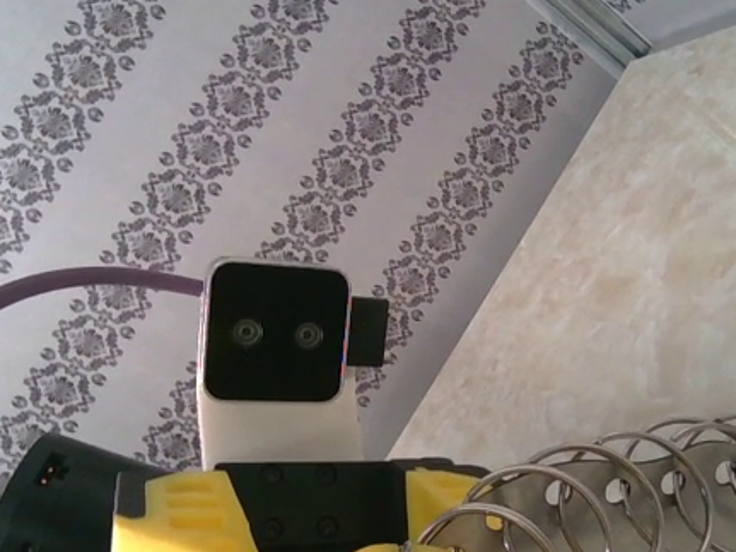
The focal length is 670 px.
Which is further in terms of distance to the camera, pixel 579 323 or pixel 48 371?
pixel 48 371

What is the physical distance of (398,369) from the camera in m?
0.797

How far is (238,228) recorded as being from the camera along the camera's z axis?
29.27 inches

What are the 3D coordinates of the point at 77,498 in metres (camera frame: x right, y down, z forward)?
(-0.105, 0.081, 0.242)

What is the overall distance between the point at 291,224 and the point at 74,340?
260 millimetres

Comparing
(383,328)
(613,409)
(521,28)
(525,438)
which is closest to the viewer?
(383,328)

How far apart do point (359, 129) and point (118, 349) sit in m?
0.354

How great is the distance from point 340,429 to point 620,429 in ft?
0.970

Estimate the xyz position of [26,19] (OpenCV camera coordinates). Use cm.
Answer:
(-32.9, -24.6, 68.1)

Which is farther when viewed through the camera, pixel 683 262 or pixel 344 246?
pixel 344 246

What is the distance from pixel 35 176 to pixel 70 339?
0.551ft

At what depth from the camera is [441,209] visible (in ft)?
2.587

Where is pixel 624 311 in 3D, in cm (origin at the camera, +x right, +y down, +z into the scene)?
(19.8, 2.8, 50.9)

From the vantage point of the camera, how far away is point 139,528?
4.92 inches

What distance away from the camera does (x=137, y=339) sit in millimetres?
731

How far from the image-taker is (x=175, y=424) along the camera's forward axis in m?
0.747

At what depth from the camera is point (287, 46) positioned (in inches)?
28.94

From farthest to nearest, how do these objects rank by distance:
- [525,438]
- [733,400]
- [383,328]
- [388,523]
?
[525,438] → [733,400] → [383,328] → [388,523]

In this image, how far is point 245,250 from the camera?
0.748m

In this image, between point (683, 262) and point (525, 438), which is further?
point (525, 438)

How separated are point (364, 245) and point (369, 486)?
1.924 feet

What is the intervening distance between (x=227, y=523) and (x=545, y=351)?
0.483m

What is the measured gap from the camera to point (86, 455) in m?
0.259
